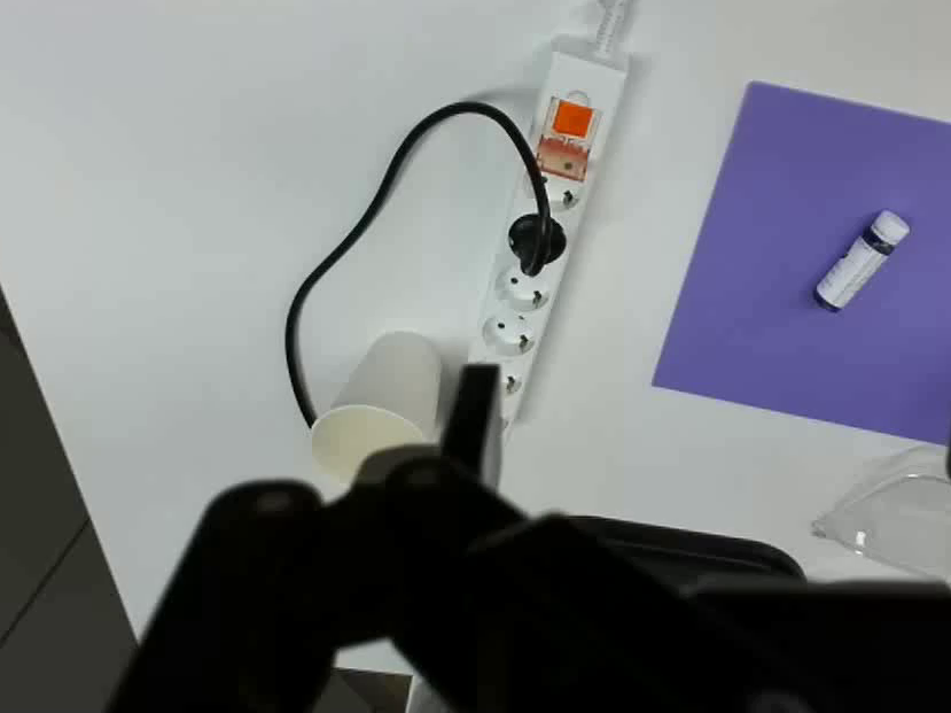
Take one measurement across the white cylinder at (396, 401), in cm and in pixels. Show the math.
Actual span ~ 12.2 cm
Endpoints: (340, 479), (435, 349)
Span in the image = sqrt((435 - 340)**2 + (479 - 349)**2) = 161 px
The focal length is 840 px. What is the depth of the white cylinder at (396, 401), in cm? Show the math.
Distance = focal length * actual span / span in the image = 840 * 12.2 / 161 = 63.7 cm
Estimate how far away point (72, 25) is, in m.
0.553
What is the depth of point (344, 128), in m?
0.579
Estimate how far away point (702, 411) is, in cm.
69.7
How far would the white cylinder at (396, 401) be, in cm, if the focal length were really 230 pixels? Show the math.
Distance = focal length * actual span / span in the image = 230 * 12.2 / 161 = 17.4 cm
